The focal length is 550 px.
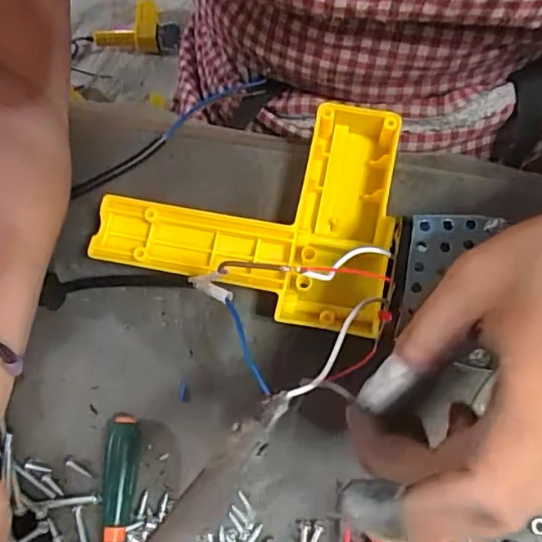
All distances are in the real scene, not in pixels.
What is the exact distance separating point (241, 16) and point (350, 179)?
13.5 centimetres

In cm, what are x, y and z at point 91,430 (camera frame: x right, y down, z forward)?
(-9.4, 8.4, 28.9)

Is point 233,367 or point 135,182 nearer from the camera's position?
point 233,367

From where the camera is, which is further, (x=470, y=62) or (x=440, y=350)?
(x=470, y=62)

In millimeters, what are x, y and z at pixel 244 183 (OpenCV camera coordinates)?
(-15, -50, 316)

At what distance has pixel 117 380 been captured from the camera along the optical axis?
292 millimetres

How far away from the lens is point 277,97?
0.390 m

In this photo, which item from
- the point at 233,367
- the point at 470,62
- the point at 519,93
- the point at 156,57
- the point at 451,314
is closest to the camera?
the point at 451,314

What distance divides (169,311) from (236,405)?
63 millimetres

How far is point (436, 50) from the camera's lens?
1.006ft

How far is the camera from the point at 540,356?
0.469 ft

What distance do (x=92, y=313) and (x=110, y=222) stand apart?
56mm

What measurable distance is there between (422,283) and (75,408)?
18.8 cm

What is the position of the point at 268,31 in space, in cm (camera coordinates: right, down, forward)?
(-0.1, -14.6, 33.5)

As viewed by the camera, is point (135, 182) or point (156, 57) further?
point (156, 57)

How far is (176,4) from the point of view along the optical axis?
1.647m

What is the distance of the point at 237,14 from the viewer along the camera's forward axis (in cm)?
35.0

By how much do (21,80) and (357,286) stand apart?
0.667 feet

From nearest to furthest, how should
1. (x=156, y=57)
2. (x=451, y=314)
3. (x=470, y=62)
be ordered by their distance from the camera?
(x=451, y=314) → (x=470, y=62) → (x=156, y=57)

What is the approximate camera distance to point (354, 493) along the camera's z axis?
0.147 metres

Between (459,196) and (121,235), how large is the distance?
0.181m

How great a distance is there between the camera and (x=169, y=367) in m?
0.290

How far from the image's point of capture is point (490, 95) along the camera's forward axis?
1.163ft
